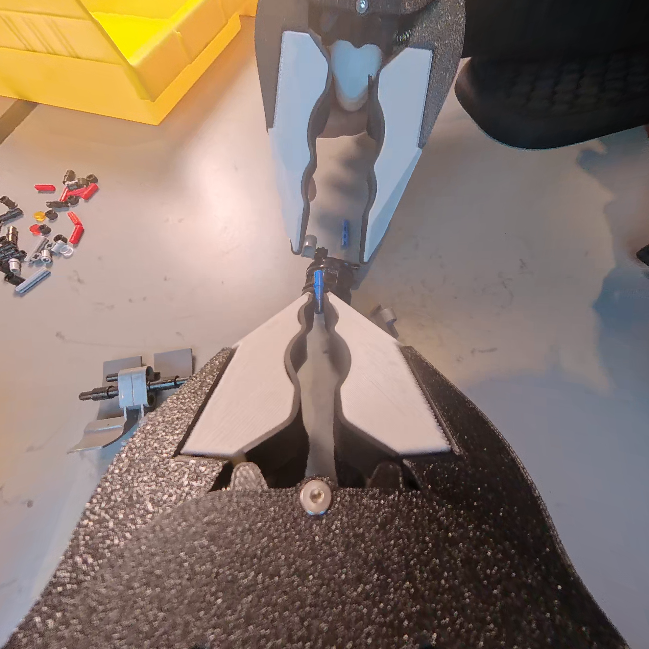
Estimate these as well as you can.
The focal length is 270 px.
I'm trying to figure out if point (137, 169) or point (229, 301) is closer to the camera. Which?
Point (229, 301).
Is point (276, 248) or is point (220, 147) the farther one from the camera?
Point (220, 147).
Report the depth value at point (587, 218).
20cm.
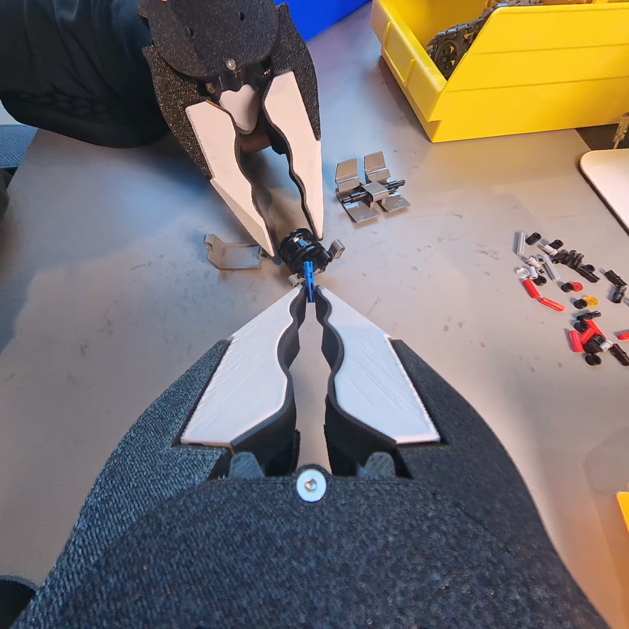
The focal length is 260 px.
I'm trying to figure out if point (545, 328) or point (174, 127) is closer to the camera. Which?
Point (174, 127).
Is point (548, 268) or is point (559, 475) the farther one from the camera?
Point (548, 268).
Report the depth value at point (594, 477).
16cm.
